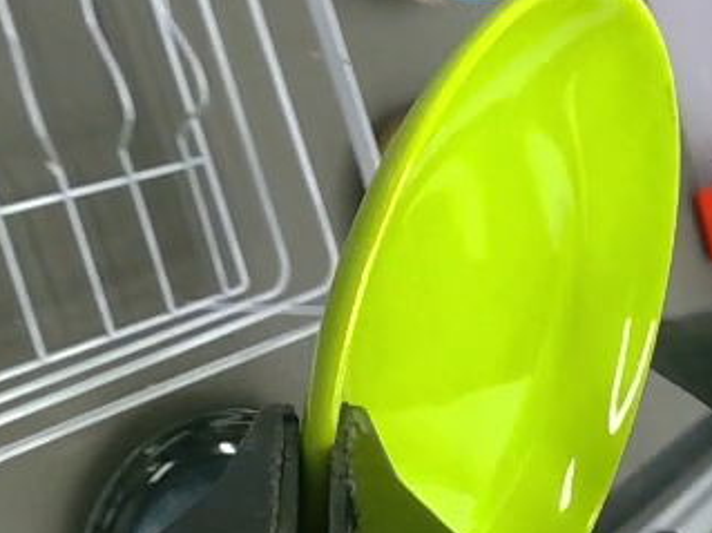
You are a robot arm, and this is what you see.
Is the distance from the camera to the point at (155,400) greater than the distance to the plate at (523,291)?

Yes.

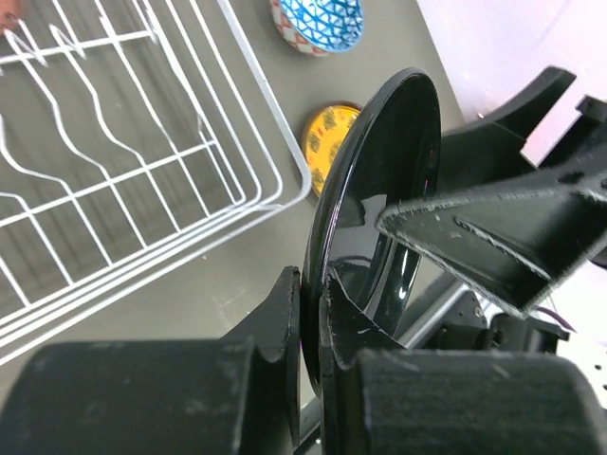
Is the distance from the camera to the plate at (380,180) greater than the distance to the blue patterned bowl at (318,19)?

No.

